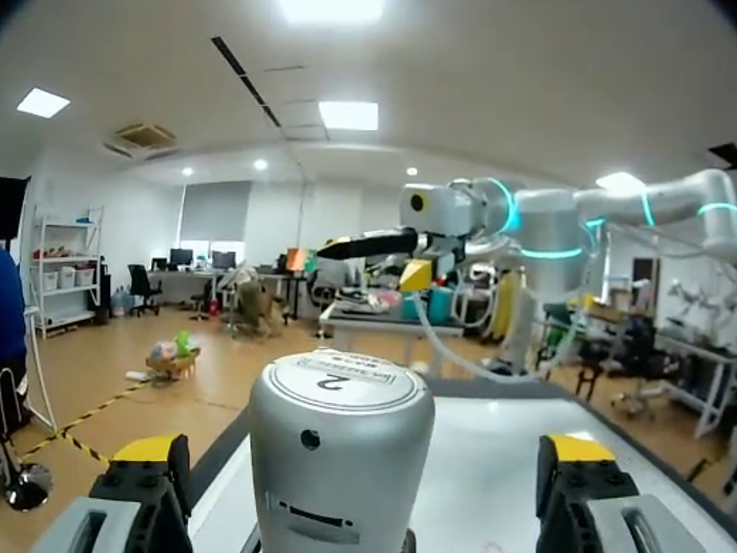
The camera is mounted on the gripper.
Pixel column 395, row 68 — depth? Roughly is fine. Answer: about 202 cm
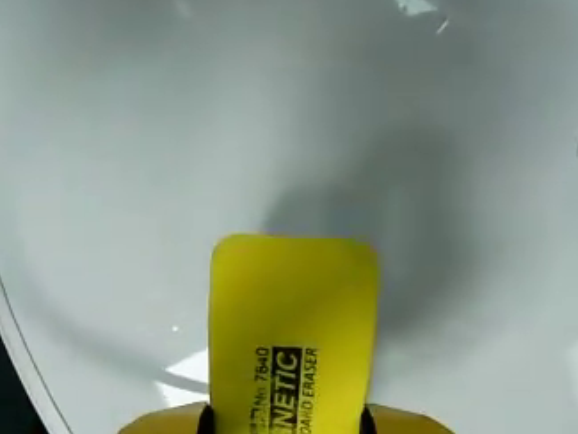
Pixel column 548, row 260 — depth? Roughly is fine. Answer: about 16 cm
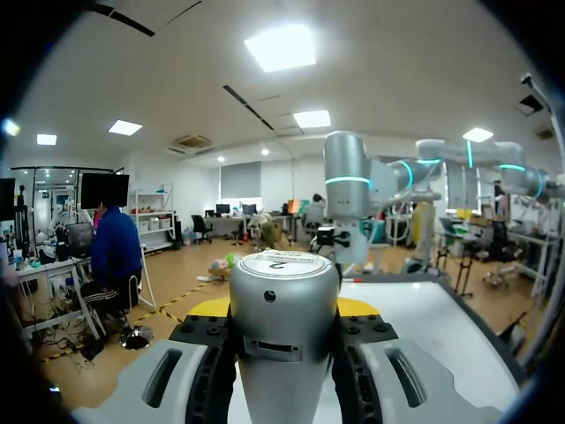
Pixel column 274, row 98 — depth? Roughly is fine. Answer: about 232 cm
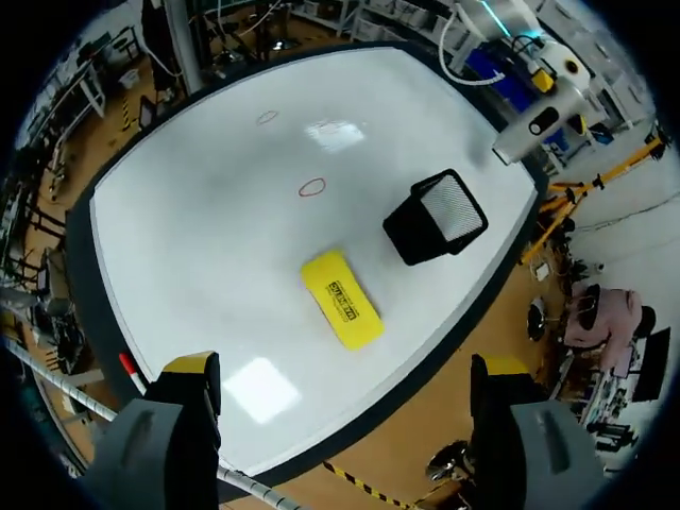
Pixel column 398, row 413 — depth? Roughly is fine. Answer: about 99 cm
